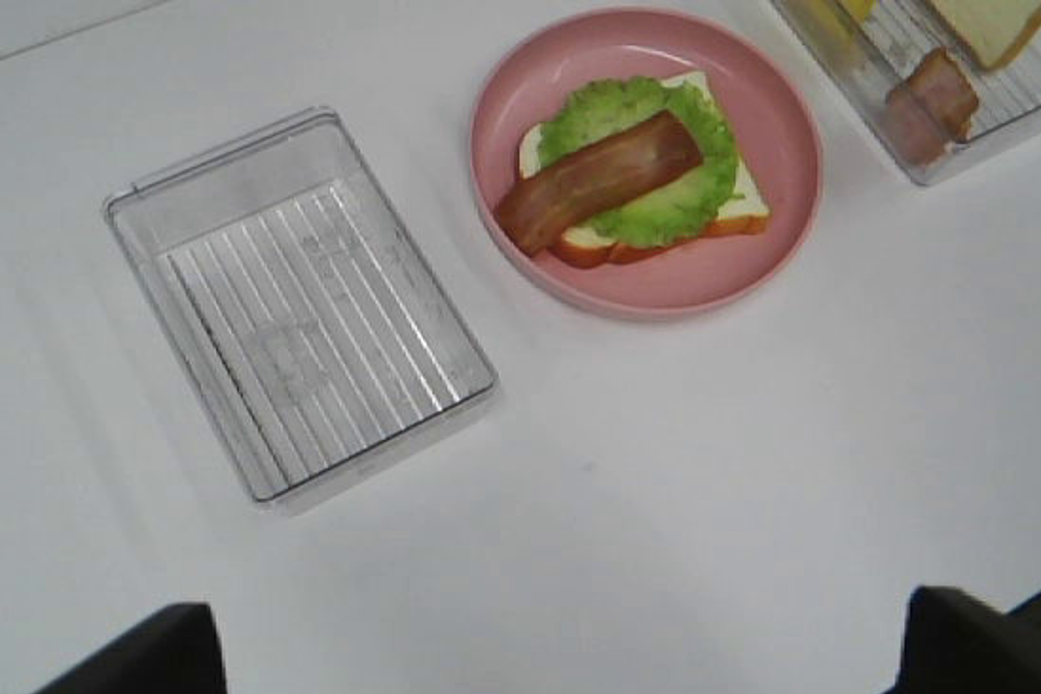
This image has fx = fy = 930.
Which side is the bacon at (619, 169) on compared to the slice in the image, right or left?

Left

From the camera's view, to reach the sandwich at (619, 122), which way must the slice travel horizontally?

Left

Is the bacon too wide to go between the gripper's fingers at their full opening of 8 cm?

No

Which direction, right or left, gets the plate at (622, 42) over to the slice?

Right

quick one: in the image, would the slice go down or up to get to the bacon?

Down

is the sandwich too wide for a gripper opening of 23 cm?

No

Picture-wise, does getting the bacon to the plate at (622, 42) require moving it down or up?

Up

